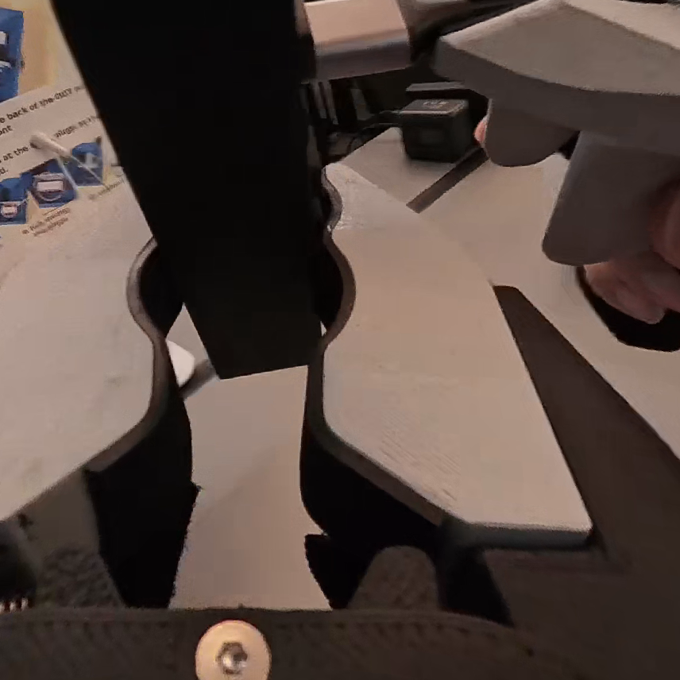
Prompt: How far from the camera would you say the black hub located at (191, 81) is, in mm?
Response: 65

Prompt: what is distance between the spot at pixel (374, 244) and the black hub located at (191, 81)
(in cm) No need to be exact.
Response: 5

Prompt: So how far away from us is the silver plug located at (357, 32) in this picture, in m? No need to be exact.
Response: 0.10

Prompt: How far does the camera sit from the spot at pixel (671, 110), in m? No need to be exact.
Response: 0.11

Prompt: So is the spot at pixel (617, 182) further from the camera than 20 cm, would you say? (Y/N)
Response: N

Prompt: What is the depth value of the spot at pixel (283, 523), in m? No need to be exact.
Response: 0.39

